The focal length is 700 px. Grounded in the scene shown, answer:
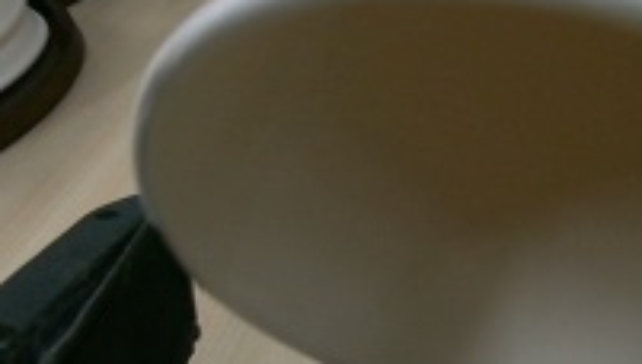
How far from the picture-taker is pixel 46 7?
0.300m

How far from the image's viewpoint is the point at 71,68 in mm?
289

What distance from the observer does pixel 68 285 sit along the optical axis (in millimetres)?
75

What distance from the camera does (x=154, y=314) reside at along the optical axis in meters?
0.085

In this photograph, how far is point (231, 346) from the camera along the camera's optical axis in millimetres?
183

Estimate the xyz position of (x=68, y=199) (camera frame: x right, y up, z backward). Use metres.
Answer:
(-0.081, -0.006, -0.242)

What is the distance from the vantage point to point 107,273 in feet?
0.258

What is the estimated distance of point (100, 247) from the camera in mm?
81

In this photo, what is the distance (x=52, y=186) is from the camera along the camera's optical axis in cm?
25.0

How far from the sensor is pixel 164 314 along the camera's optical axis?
88 mm

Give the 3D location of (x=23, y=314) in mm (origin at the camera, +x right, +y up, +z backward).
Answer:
(-28, -13, -71)
